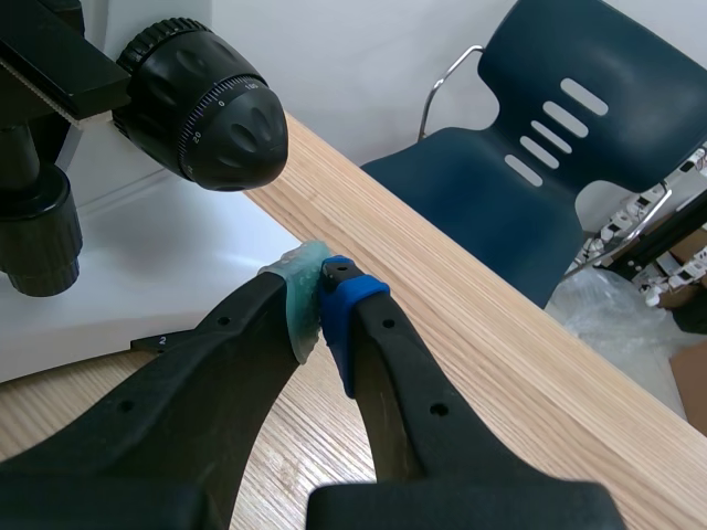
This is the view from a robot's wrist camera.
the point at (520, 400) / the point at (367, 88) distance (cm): 95.0
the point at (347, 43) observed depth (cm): 96.7
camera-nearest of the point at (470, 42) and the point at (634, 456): point at (634, 456)
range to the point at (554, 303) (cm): 142.6
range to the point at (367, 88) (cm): 108.0
